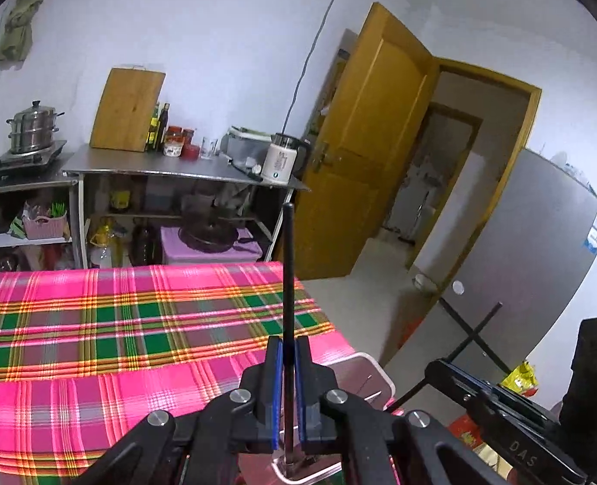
What's the distance to the spot at (181, 295) from the camera position?
0.455 meters

I need to know which of the spot at (373, 90) and the spot at (428, 236) is farther from the camera.
The spot at (428, 236)

For this image, is the camera closer to the spot at (248, 101) or not, when compared with the spot at (261, 448)? Return a boolean.
False

How far is it from the spot at (261, 448) over to the spot at (181, 295)?
0.447 meters

What depth would a depth sensor at the camera report for the spot at (142, 72)?
0.982 meters

